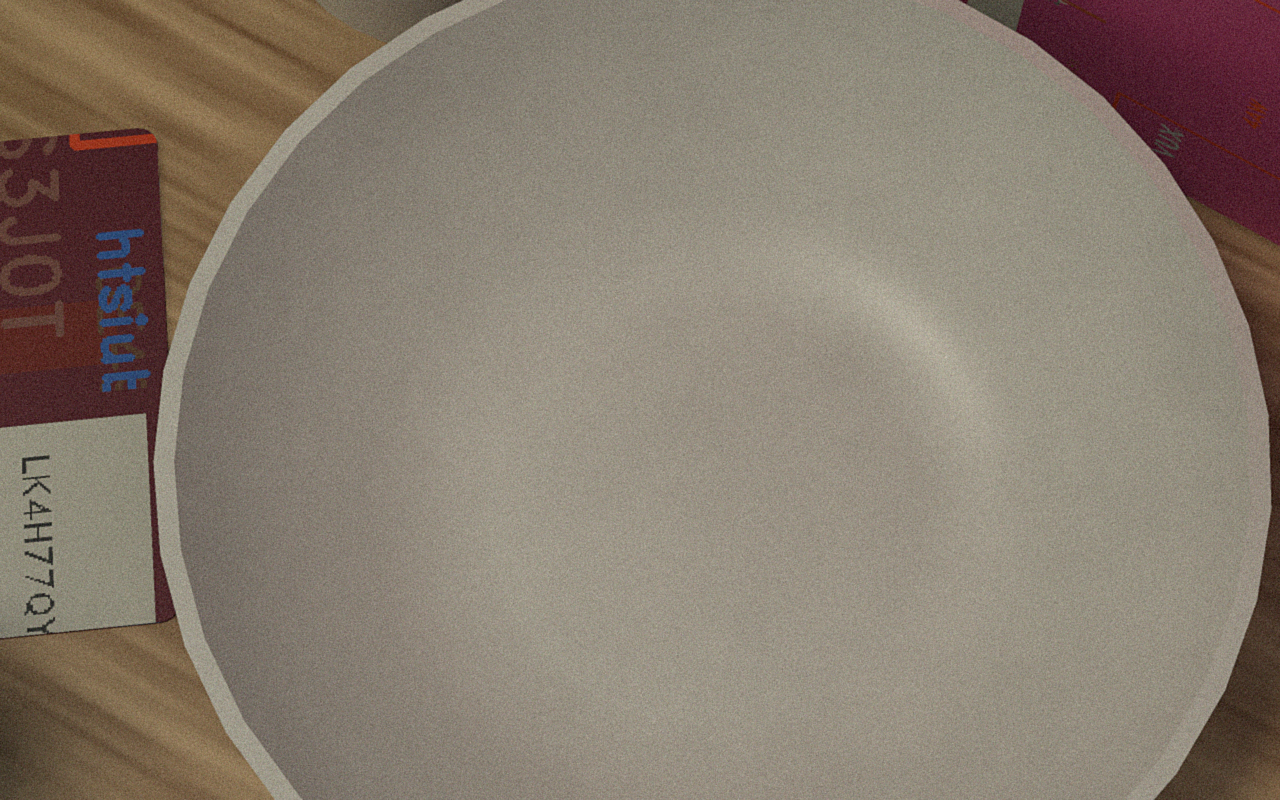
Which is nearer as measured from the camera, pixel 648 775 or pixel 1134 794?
pixel 1134 794

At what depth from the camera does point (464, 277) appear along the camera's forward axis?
0.45 m

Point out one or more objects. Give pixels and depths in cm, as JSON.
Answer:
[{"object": "bowl", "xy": [712, 420], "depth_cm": 44.9}]

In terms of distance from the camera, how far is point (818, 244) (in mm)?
457

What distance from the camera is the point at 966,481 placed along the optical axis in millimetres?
445

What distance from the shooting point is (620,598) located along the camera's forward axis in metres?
0.44

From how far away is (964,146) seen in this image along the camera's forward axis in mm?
445

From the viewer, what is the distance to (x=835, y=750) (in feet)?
1.41

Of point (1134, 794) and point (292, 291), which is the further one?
point (292, 291)

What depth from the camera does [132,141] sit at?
0.47 metres

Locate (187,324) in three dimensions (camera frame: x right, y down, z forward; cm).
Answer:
(-6.7, -1.1, 41.8)

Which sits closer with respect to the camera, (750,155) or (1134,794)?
(1134,794)

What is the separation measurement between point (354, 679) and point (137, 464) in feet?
0.19

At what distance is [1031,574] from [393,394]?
0.341ft

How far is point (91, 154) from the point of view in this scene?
1.540 ft

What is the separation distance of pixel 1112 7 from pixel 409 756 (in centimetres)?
15.5

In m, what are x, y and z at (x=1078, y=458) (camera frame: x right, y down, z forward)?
(0.068, 0.009, 0.437)
